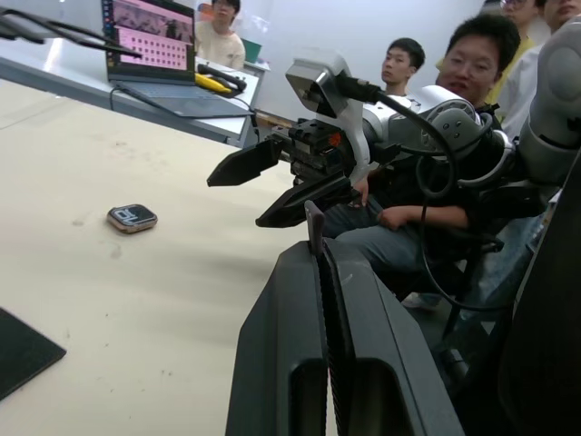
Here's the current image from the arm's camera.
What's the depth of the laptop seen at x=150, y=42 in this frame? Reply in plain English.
The depth is 35.8 in.
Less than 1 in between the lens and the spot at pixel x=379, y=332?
Nope.
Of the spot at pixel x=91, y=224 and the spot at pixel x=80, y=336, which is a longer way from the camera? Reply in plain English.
The spot at pixel x=91, y=224 is the farther one.
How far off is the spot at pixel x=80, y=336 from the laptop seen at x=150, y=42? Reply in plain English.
I'd say 35.2 in.
